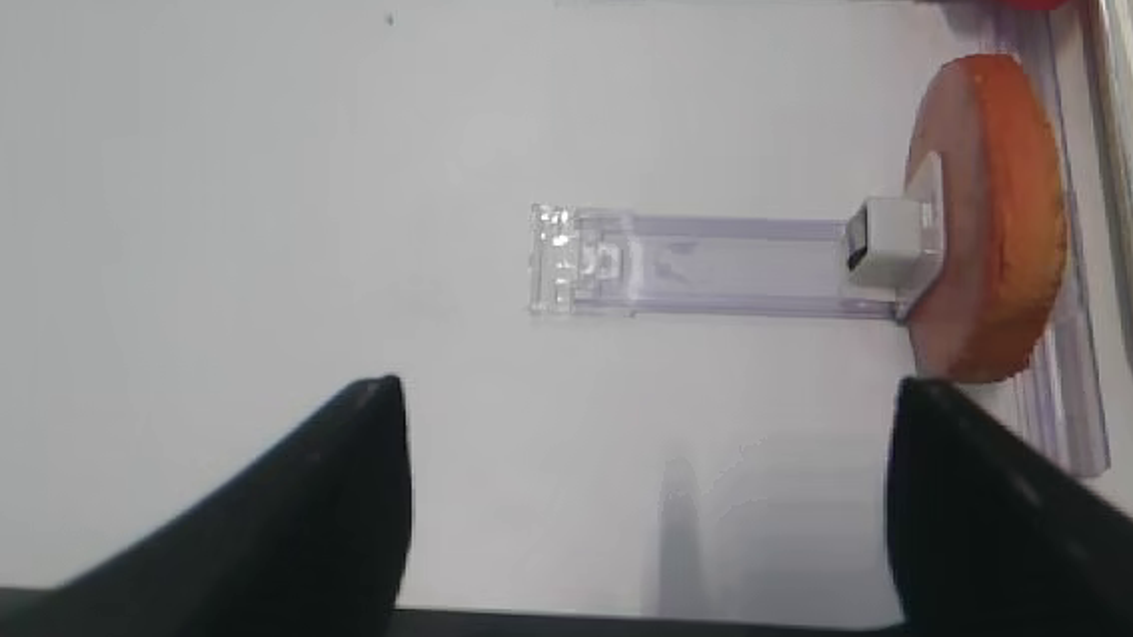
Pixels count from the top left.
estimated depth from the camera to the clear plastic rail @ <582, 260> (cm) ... 34
